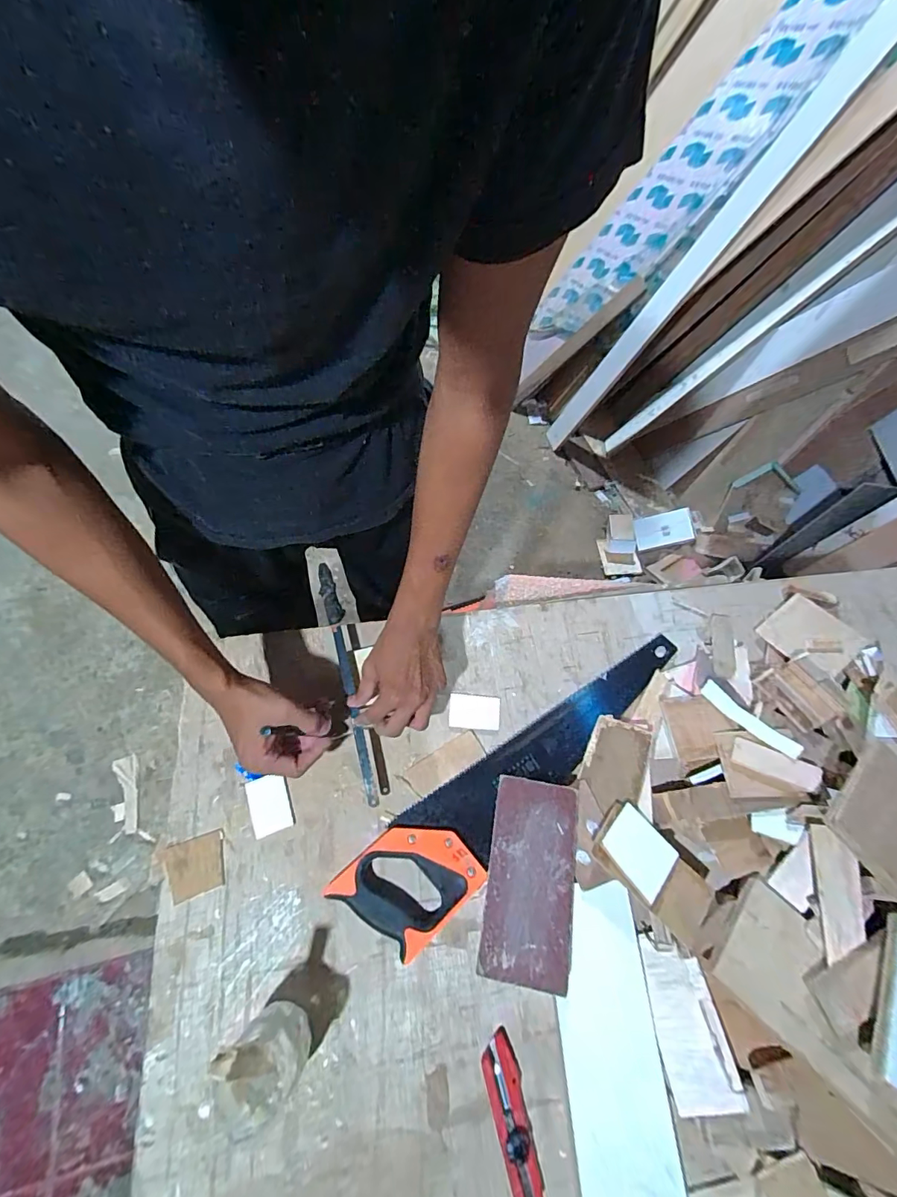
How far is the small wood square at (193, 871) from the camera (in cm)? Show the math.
Edge pixels: (165, 875), (224, 857)
True size ≈ 7.0 cm
Size in pixels = sqrt((224 - 165)^2 + (875 - 857)^2) = 62 px
Focal length ≈ 470 px
Distance = focal length * true size / size in pixels = 470 * 7.0 / 62 = 53.1 cm
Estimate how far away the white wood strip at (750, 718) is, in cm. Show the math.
Edge pixels: (702, 686), (799, 758)
True size ≈ 15.0 cm
Size in pixels = sqrt((799 - 702)^2 + (758 - 686)^2) = 121 px
Distance = focal length * true size / size in pixels = 470 * 15.0 / 121 = 58.3 cm
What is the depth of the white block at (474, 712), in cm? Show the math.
Edge pixels: (448, 712), (500, 712)
True size ≈ 6.9 cm
Size in pixels = 500 - 448 = 52 px
Distance = focal length * true size / size in pixels = 470 * 6.9 / 52 = 62.4 cm
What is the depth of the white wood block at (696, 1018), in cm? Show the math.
Edge pixels: (643, 935), (705, 1118)
True size ≈ 19.7 cm
Size in pixels = sqrt((705 - 643)^2 + (1118 - 935)^2) = 193 px
Distance = focal length * true size / size in pixels = 470 * 19.7 / 193 = 48.0 cm
